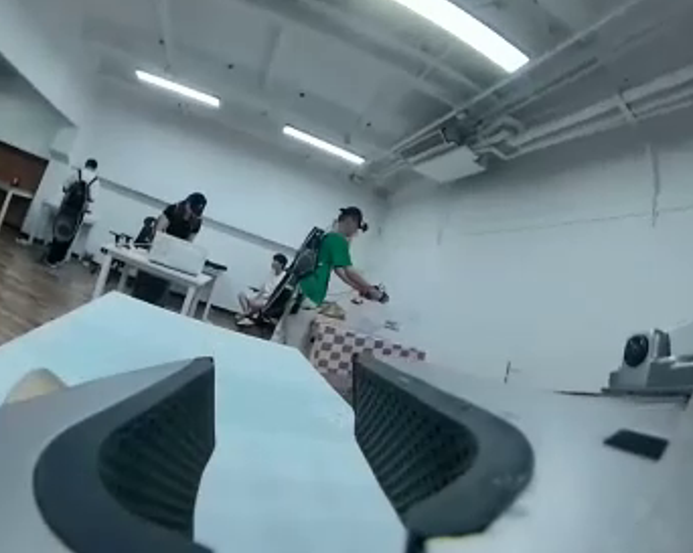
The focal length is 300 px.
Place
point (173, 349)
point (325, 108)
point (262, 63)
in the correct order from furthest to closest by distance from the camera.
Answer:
point (325, 108), point (262, 63), point (173, 349)

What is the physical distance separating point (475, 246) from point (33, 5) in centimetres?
578.6

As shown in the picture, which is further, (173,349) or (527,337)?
(527,337)

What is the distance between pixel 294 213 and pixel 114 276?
10.053 ft

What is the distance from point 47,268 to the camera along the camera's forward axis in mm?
2681

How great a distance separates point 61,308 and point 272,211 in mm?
3517

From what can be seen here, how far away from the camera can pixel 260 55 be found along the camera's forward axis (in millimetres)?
3013

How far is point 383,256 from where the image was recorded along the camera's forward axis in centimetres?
543.4

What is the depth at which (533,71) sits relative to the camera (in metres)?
2.35

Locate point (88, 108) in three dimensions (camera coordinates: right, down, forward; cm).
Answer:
(-416.5, -262.1, 334.9)

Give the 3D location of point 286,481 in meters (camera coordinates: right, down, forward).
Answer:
(-0.078, 0.317, 0.439)

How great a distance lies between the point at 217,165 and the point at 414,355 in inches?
161.22

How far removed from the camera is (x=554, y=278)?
2.63 m

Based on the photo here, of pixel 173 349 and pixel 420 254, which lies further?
pixel 420 254

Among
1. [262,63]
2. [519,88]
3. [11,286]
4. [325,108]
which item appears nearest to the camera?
[11,286]

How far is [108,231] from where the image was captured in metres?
3.91

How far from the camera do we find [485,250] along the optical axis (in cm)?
345.6

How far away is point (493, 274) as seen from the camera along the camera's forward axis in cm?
327.7

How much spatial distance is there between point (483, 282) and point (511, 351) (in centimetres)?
83.0

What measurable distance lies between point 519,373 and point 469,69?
295.7 centimetres

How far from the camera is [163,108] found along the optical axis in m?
3.99

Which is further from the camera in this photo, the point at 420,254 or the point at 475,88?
the point at 420,254

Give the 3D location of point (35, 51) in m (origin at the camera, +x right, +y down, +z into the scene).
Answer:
(-3.494, -2.446, 1.736)
